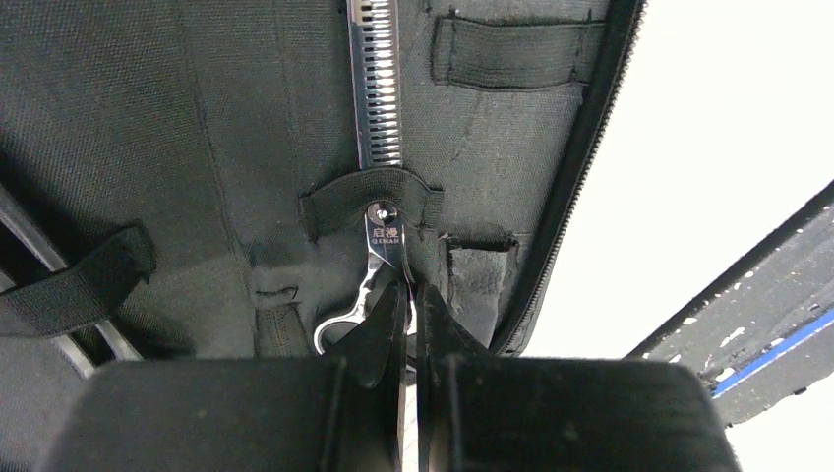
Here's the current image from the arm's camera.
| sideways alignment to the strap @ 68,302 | Left 9.2 centimeters |
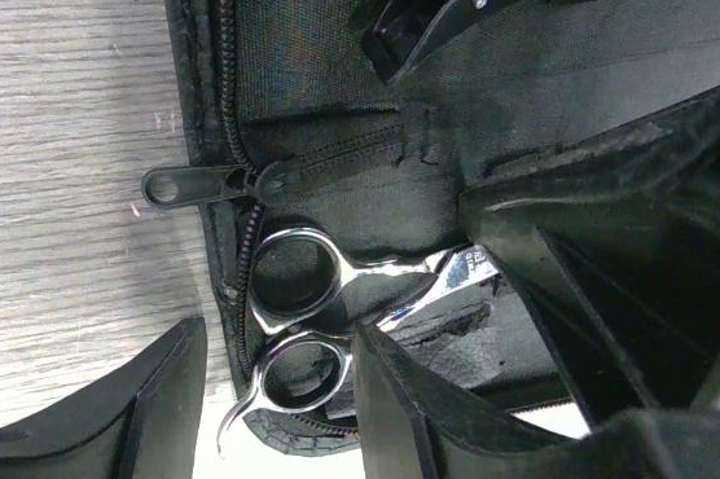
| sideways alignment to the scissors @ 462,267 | Right 5.3 centimeters |
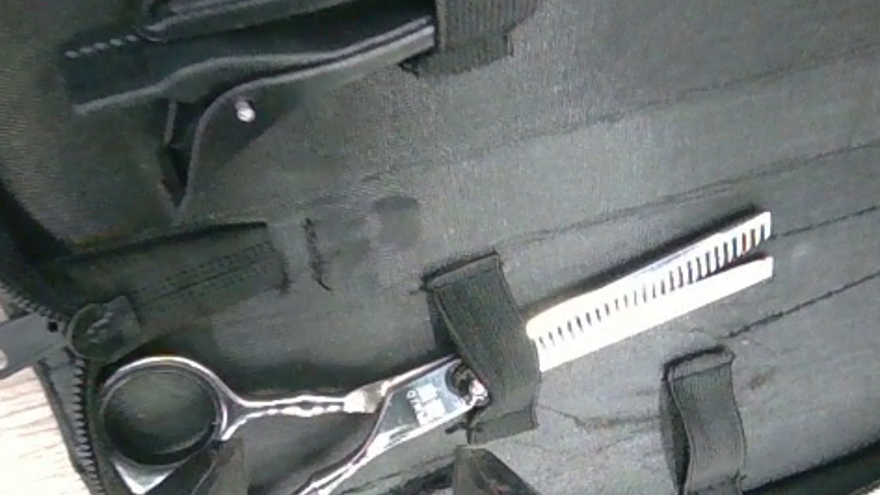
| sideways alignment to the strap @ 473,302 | Right 2.5 centimeters |
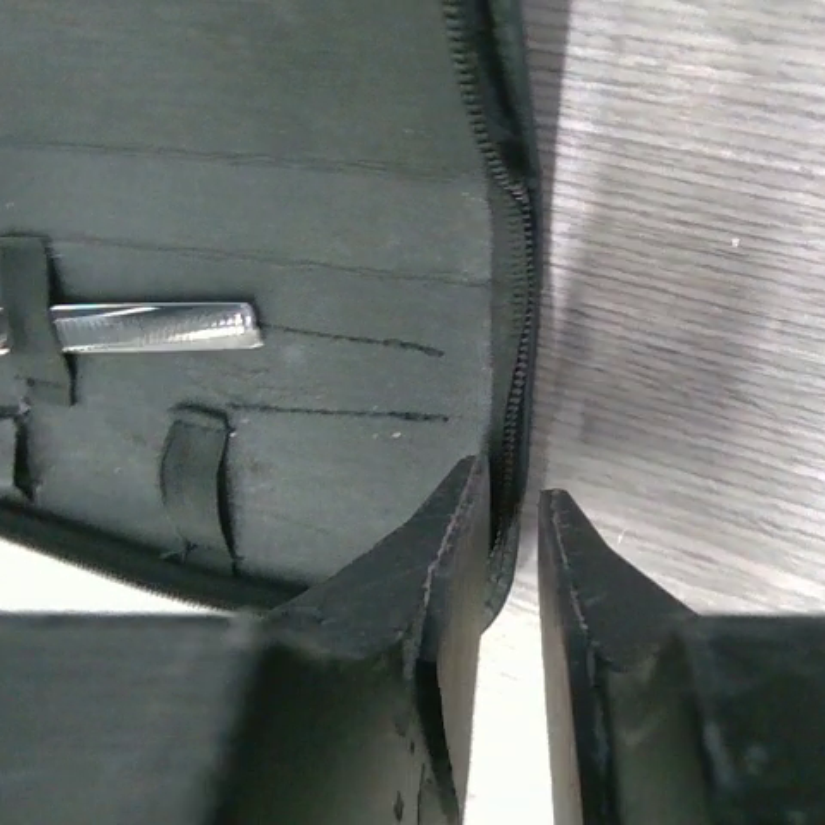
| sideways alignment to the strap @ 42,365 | Left 11.8 centimeters |
